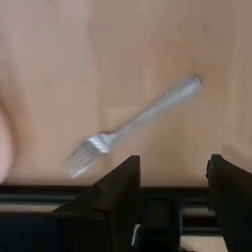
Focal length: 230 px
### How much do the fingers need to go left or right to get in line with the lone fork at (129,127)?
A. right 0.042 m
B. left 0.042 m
B.

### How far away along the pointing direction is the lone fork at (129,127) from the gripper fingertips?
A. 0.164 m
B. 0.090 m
A.

